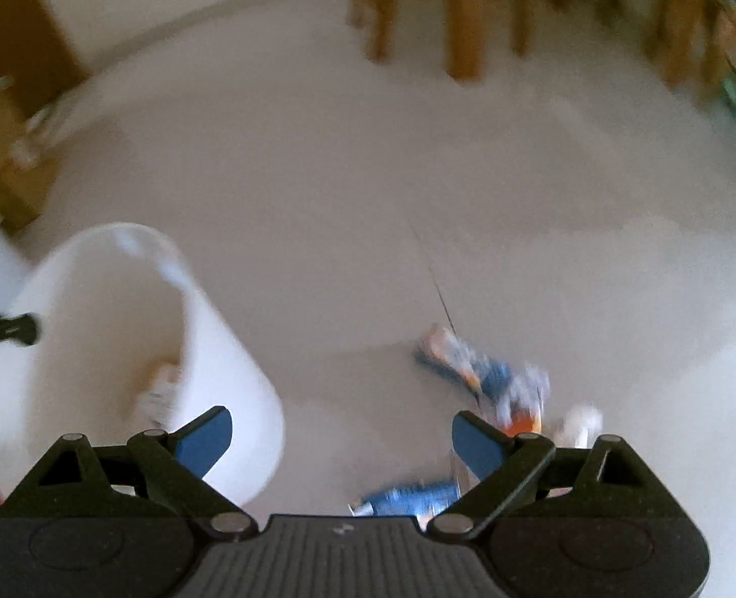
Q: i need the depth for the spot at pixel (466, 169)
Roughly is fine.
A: 62 centimeters
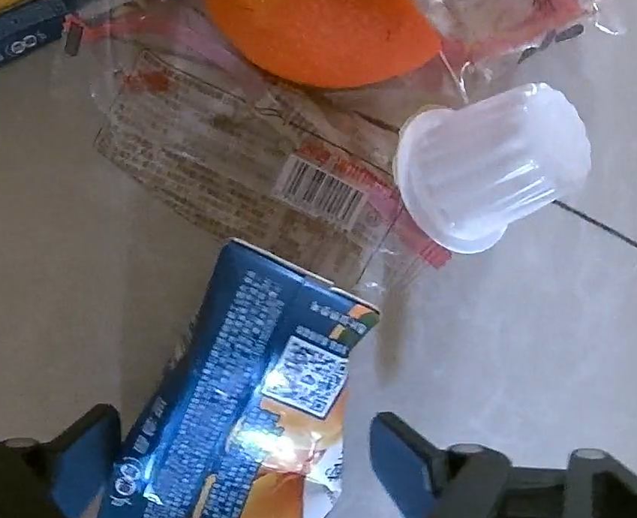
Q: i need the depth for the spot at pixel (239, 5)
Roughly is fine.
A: 13 centimeters
